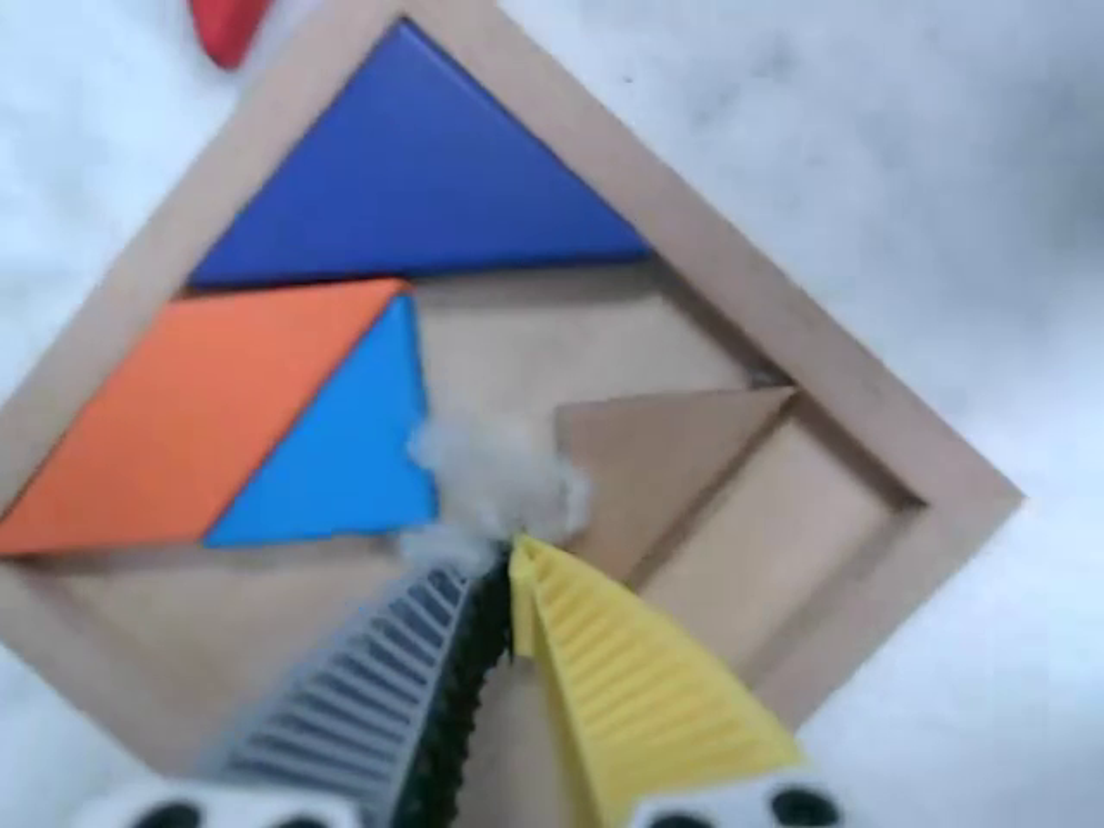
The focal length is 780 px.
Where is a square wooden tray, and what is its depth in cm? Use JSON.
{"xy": [830, 366], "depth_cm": 11.1}
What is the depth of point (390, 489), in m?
0.114
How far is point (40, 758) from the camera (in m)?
0.132
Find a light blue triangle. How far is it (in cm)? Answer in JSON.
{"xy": [345, 447], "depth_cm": 11.3}
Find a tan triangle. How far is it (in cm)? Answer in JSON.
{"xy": [663, 457], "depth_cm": 12.0}
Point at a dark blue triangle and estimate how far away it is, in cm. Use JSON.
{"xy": [423, 181], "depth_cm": 10.9}
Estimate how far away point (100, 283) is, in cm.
11.4
